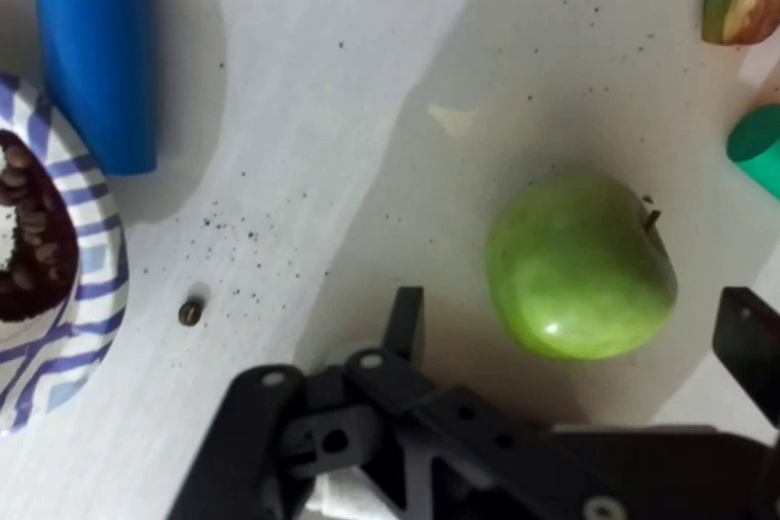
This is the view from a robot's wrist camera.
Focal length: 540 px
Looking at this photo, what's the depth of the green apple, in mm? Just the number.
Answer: 190
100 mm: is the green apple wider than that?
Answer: nope
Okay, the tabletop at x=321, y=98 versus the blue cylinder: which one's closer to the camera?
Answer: blue cylinder
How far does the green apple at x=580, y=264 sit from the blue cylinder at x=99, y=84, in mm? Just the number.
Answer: 162
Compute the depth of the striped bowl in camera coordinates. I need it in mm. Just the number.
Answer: 169
